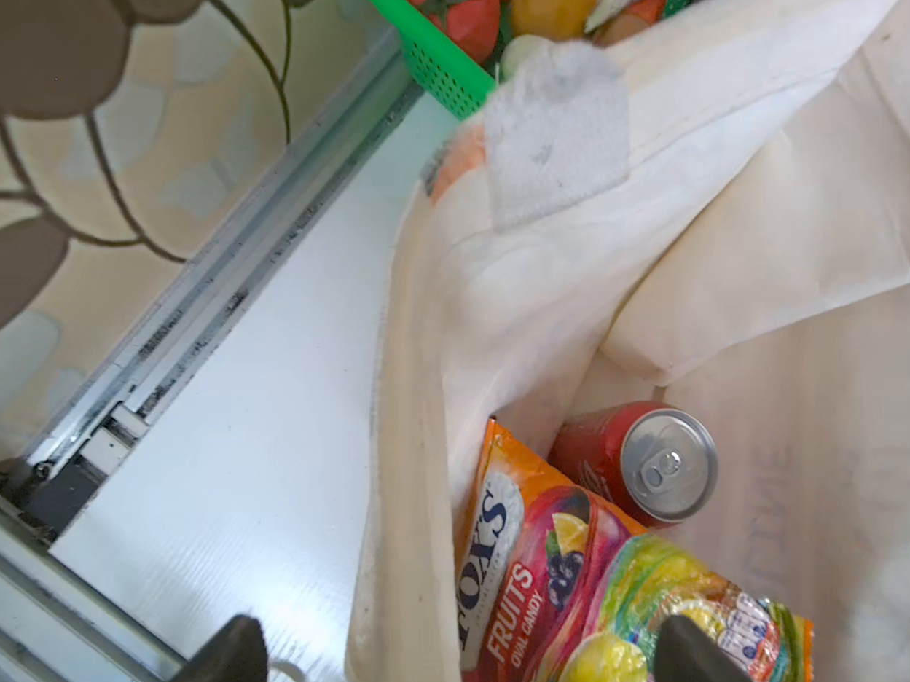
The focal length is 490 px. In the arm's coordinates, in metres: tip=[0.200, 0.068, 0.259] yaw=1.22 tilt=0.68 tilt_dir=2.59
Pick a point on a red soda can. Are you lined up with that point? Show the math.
Red soda can: pixel (667, 470)
Spot straight below the gripper: (459, 648)
Error right in the picture ≈ 0.132 m
Error up in the picture ≈ 0.031 m
Picture right, in the arm's axes = (cos(yaw), sin(yaw)) = (cos(1.22), sin(1.22)) = (0.344, 0.939)
Picture up, in the arm's axes = (-sin(yaw), cos(yaw)) = (-0.939, 0.344)
Move = error right · picture right + error up · picture up = 0.132 · (0.344, 0.939) + 0.031 · (-0.939, 0.344) = (0.016, 0.135) m
New position = tip + move = (0.200, 0.068) + (0.016, 0.135) = (0.216, 0.203) m
Distance to move = √(0.016² + 0.135²) = 0.136 m
Lined up (within 0.02 m)? 0.136 ≥ 0.02, so no
